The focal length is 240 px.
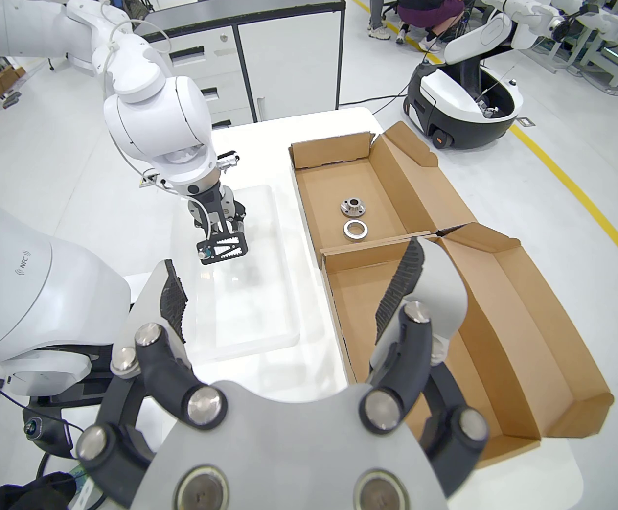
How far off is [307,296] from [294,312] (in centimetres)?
3.7

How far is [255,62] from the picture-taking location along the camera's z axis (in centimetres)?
81.5

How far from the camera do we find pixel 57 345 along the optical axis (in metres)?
0.351

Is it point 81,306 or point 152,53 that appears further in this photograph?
point 81,306

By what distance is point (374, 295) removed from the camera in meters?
0.443

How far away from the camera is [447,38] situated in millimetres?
2487

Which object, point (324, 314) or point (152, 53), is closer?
point (152, 53)

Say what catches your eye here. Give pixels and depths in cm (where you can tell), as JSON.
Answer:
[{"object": "clear tray", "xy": [284, 311]}, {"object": "flanged hub", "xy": [352, 206], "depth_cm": 52.3}, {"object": "metal ring", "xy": [355, 230]}]

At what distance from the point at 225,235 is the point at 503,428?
48.8 centimetres

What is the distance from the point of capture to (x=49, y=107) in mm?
2150

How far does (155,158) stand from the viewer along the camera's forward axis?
283 mm

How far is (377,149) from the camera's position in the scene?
1.961 feet

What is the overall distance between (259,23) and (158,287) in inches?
39.54

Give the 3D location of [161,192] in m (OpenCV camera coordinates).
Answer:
(-0.996, -0.416, 1.501)

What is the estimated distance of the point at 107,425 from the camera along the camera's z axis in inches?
2.39

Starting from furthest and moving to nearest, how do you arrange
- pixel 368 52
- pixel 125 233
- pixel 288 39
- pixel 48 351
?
pixel 368 52 > pixel 125 233 > pixel 288 39 > pixel 48 351

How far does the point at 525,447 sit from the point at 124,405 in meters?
0.424

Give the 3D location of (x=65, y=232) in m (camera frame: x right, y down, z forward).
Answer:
(-1.544, -0.140, 1.352)
